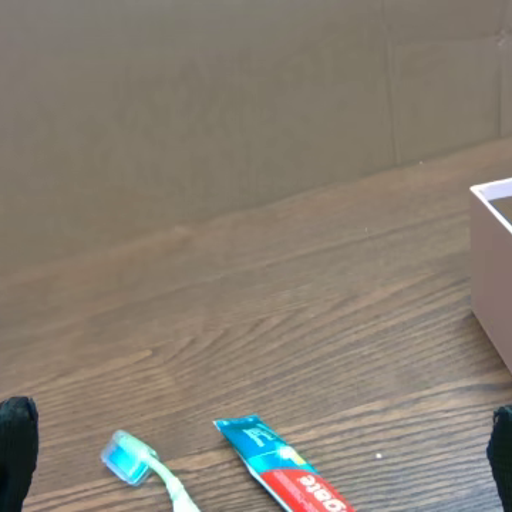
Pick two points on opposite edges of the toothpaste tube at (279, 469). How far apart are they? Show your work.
Actual size ≈ 2.4 cm
Edge pixels: (264, 485), (296, 453)
Size in pixels = √((296 - 264)² + (485 - 453)²) = 45 px
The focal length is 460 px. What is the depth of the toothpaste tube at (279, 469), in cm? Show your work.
Distance from the camera = focal length × actual size / size in pixels = 460 × 2.4 / 45 = 24.5 cm
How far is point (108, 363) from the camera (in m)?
0.397
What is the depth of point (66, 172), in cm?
54.8
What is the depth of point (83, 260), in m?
0.588
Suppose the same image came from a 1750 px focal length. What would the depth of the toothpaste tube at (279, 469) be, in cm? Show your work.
Distance from the camera = focal length × actual size / size in pixels = 1750 × 2.4 / 45 = 93.3 cm
